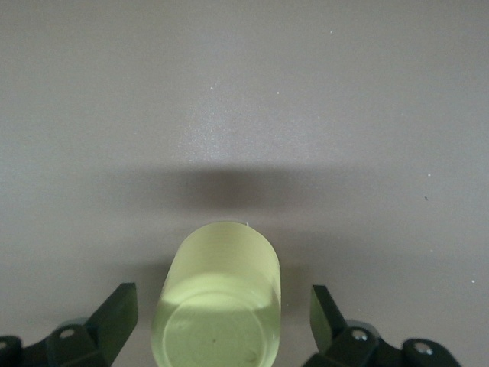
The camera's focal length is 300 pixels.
Prompt: What about the yellow cup, within 9 centimeters of the jaw tips?
Response: yes

